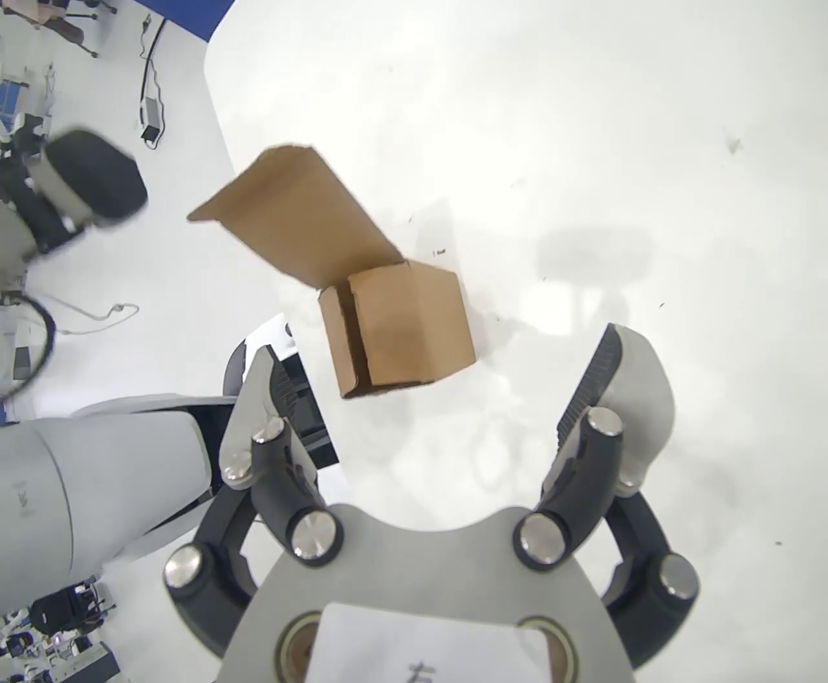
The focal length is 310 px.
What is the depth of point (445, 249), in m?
0.261
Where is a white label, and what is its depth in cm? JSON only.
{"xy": [360, 643], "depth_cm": 4.1}
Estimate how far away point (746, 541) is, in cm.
18.2
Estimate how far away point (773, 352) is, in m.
0.173
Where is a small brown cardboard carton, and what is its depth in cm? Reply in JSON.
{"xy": [392, 314], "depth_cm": 19.0}
